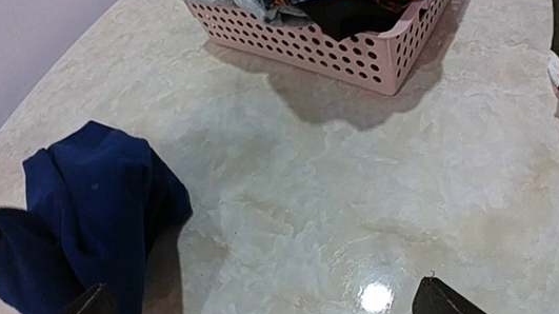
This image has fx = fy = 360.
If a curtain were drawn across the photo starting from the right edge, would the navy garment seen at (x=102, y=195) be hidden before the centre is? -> No
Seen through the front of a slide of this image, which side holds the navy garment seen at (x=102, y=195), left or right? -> Left
